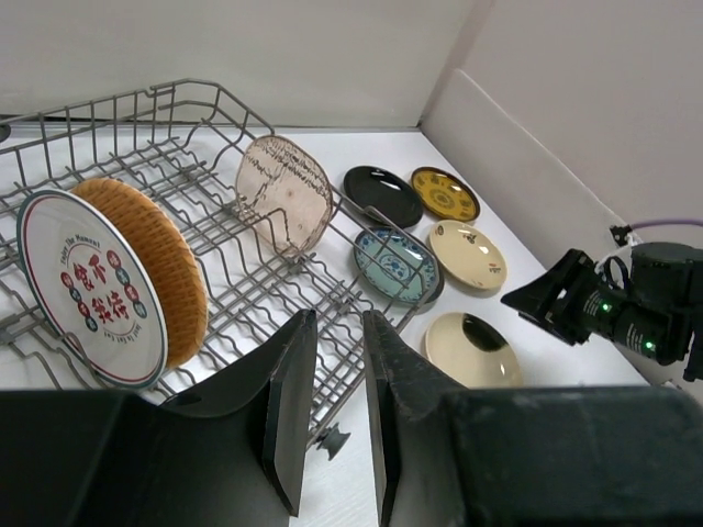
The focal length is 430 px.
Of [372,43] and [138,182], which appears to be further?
[372,43]

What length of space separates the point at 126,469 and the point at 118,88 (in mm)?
691

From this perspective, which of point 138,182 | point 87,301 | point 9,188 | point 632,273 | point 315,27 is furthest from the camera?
point 315,27

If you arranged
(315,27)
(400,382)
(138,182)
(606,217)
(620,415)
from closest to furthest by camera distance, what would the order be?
(620,415) < (400,382) < (138,182) < (315,27) < (606,217)

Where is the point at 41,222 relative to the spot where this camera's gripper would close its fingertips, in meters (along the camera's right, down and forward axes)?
(-0.246, -0.054, 0.192)

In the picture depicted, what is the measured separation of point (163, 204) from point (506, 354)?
1.667 feet

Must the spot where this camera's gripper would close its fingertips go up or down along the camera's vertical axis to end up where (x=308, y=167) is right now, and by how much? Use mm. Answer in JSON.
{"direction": "up", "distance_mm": 133}

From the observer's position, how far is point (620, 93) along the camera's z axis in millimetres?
701

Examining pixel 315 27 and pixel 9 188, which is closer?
pixel 9 188

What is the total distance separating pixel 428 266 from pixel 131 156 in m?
0.455

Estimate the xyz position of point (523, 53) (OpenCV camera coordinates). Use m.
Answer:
(0.321, -0.412, 0.810)

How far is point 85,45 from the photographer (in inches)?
20.89

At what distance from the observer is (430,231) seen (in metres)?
0.747

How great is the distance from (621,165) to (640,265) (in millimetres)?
386

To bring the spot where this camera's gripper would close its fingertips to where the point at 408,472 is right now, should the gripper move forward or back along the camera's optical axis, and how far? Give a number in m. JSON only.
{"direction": "back", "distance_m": 0.092}

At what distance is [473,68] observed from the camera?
896 millimetres

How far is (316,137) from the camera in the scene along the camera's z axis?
0.794m

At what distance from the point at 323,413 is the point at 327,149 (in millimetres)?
494

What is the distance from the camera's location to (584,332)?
0.517m

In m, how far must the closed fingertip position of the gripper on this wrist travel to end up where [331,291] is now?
0.419

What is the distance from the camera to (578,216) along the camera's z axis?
2.605 feet

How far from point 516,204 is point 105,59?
0.750 m

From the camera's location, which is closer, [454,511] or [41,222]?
[454,511]

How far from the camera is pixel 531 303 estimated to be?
1.784ft

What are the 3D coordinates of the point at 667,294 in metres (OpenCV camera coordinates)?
(0.304, 0.024, 0.413)

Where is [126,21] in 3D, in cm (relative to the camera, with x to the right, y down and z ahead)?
(-28.7, -31.3, 53.5)

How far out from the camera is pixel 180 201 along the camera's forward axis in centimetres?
56.5
